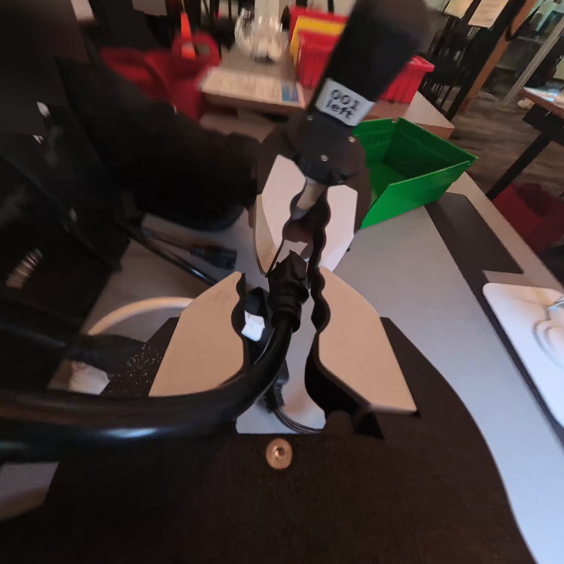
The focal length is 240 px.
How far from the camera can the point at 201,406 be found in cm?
6.1

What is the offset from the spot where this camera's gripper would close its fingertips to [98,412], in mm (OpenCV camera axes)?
(-40, 37, -92)

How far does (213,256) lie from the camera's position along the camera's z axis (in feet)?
1.089

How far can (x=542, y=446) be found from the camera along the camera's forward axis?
270mm

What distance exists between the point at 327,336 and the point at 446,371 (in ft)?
1.036

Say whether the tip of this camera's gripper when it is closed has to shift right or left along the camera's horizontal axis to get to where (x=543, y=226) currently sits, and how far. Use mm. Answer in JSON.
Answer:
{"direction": "right", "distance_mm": 1698}

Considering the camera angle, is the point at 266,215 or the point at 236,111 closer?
the point at 266,215

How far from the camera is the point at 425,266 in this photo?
1.378ft

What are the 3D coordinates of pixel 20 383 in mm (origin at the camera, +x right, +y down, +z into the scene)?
(-251, 98, 227)

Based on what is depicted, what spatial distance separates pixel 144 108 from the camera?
31.8 cm

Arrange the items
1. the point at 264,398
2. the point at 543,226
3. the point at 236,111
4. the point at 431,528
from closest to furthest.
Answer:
the point at 431,528 < the point at 264,398 < the point at 236,111 < the point at 543,226

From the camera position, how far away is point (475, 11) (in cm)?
186.7

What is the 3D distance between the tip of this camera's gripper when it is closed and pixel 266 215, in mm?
40

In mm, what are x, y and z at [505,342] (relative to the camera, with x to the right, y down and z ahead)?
(326, 89, 346)

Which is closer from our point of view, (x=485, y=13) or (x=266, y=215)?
(x=266, y=215)

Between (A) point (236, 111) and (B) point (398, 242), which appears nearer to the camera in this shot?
(B) point (398, 242)

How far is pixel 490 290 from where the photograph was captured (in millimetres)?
400

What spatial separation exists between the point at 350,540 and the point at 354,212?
0.590ft

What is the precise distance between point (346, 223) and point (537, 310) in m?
0.436

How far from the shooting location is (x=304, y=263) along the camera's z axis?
0.486 ft

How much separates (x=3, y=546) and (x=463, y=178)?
0.966 metres

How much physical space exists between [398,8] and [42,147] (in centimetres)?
32.0

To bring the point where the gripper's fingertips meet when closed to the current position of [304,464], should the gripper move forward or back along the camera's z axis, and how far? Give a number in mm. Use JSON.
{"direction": "back", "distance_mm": 97}

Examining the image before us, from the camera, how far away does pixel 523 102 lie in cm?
415.8

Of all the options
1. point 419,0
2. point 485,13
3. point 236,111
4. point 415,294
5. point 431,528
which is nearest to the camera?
point 431,528

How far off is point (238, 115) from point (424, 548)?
34.38 inches

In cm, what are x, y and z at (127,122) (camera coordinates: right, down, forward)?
(-20.2, -20.8, 30.9)
